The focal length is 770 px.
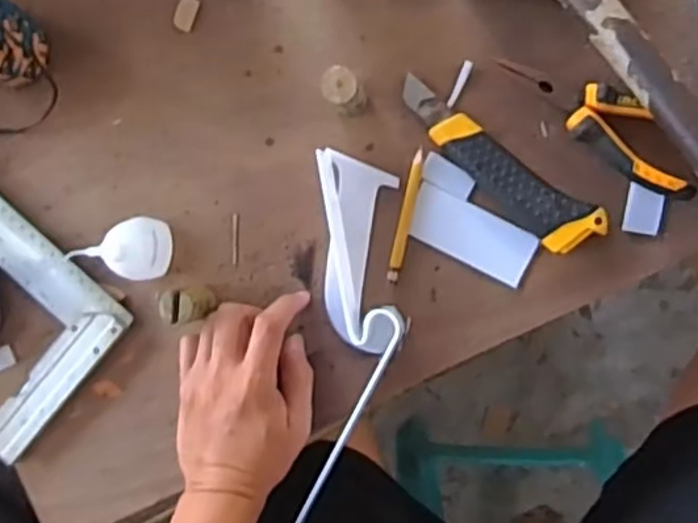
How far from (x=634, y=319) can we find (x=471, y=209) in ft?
2.723

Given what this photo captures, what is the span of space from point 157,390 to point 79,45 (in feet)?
0.865

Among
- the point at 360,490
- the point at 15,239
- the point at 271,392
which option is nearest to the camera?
the point at 271,392

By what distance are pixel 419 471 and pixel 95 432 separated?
2.094ft

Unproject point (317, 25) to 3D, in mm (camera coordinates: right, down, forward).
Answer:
(-23, -171, 559)

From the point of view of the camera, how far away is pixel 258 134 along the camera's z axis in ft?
1.850

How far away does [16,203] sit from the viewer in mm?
583

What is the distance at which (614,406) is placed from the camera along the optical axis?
1.271 meters

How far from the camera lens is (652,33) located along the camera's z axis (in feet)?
1.696

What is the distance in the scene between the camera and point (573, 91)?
0.520 meters

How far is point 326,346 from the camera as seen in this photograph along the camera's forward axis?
56.7 cm

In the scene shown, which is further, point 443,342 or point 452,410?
point 452,410

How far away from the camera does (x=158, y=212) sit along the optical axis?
0.573 m

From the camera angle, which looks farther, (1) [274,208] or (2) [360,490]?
(2) [360,490]

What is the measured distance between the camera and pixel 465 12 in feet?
1.767

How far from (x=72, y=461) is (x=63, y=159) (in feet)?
0.753

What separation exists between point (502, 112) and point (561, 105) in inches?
1.68

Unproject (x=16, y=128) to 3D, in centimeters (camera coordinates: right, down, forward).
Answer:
(-25.3, -10.2, 58.8)

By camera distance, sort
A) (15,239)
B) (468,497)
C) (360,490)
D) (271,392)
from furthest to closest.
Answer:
(468,497) → (360,490) → (15,239) → (271,392)

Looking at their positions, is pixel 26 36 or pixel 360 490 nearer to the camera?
pixel 26 36

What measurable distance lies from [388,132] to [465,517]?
909 mm

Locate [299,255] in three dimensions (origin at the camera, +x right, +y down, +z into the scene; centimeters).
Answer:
(-3.7, -0.4, 56.5)

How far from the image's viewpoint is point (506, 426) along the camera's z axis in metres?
1.292
